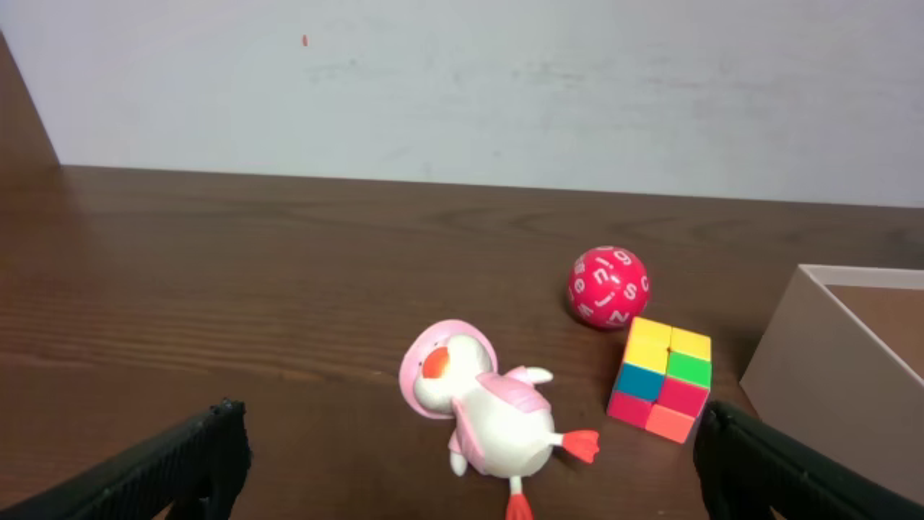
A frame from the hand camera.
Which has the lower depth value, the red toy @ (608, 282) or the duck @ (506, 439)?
The duck
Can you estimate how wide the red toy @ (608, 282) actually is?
0.059 metres
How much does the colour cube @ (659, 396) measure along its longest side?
0.067 metres
